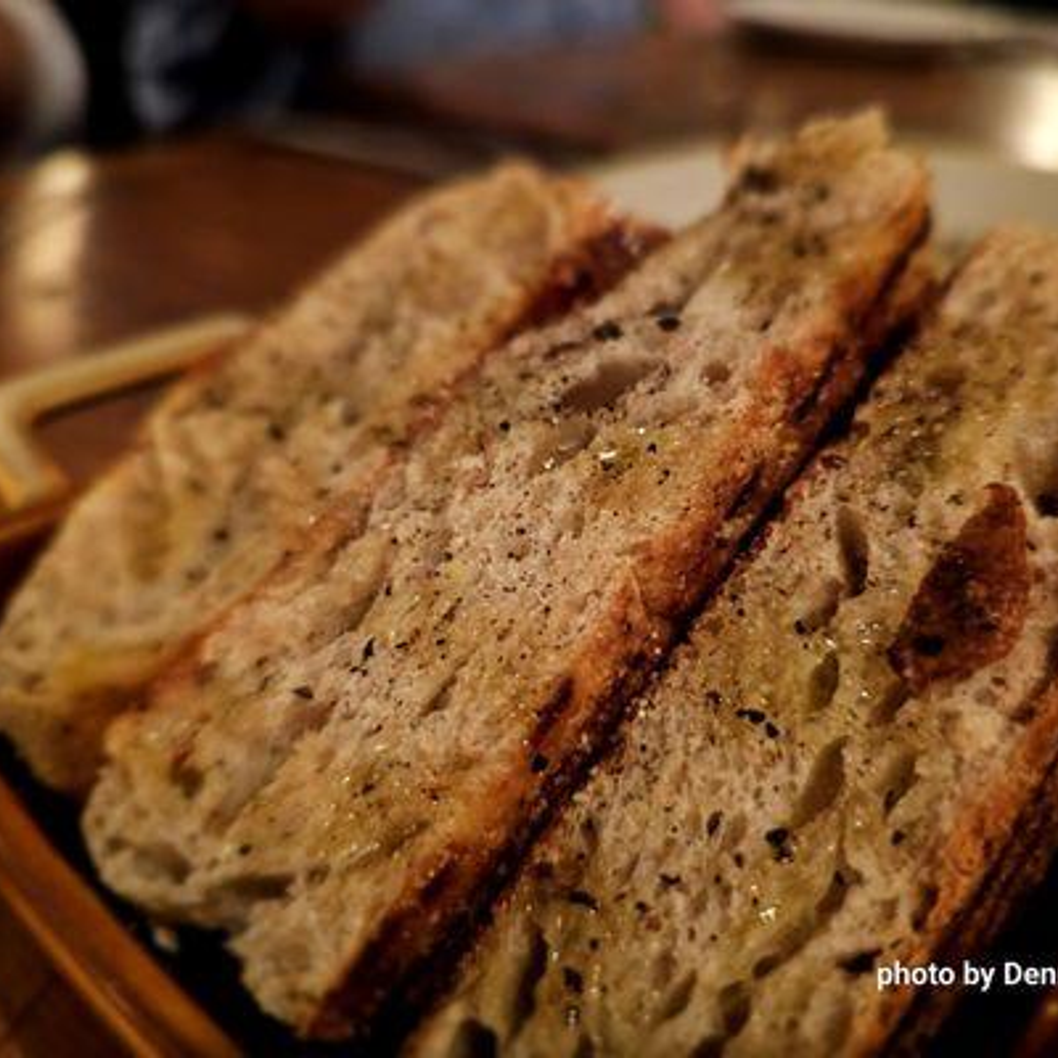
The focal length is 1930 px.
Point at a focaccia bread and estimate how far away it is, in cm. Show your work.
Location: (498, 593)
Opposite edges: (204, 919), (895, 157)
Span in pixels = √((895 - 204)² + (919 - 157)²) = 1029 px
Physical span ≈ 11.5 cm
Depth = focal length · physical span / span in pixels = 1930 · 11.5 / 1029 = 21.6 cm
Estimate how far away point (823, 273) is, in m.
0.230
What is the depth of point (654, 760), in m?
0.205
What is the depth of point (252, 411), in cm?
26.7
